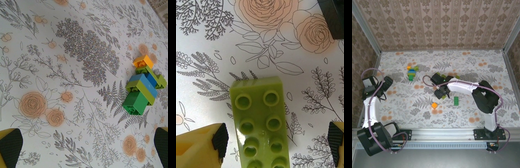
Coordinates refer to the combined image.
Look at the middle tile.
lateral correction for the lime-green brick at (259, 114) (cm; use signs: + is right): -1.2
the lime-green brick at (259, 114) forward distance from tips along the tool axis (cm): 0.8
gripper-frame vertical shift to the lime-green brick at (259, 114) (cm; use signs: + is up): 0.5
